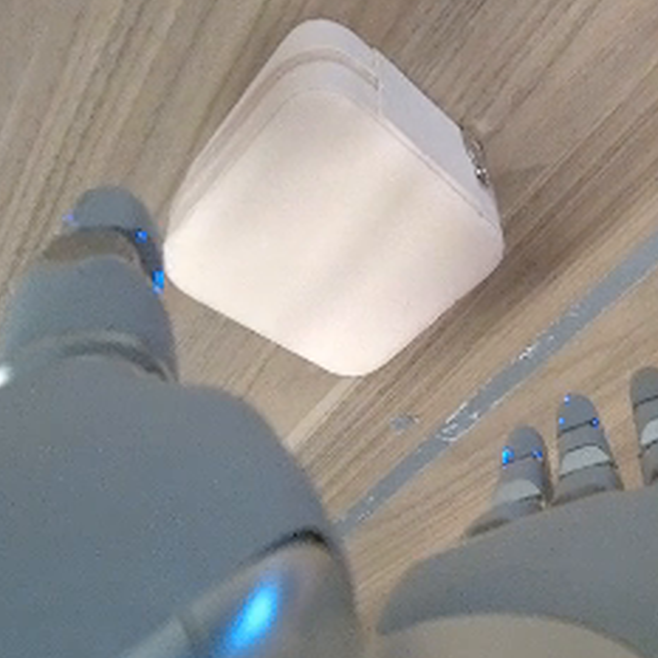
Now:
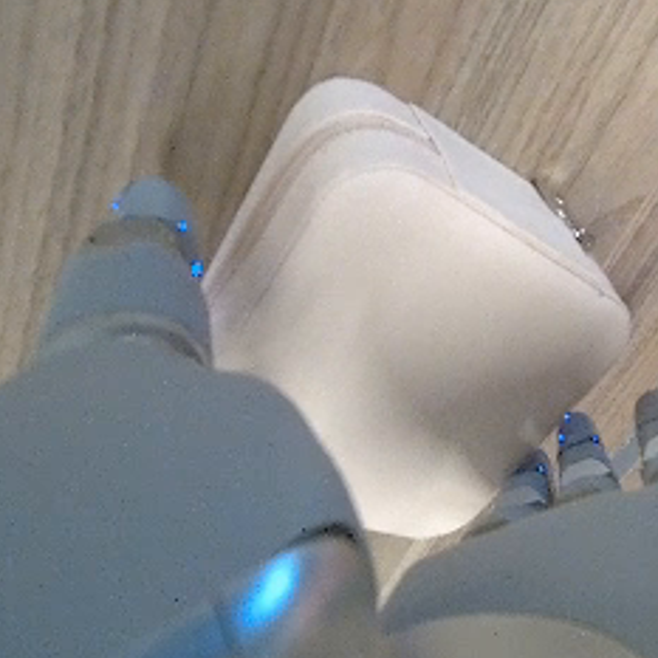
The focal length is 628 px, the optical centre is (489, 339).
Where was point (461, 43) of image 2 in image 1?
[417, 14]
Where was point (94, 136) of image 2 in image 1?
[145, 9]
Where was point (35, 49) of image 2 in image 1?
out of view
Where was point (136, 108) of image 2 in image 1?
out of view
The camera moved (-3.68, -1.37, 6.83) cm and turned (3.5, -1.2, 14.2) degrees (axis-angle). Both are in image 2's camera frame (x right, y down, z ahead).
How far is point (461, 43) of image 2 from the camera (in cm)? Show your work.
Match in image 1: (417, 14)
Lens distortion: small, but non-square pixels can throw off triangulation
Depth ≈ 15.9 cm
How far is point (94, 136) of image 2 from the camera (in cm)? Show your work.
Match in image 1: (145, 9)
Lens distortion: small, but non-square pixels can throw off triangulation
Depth ≈ 14.4 cm
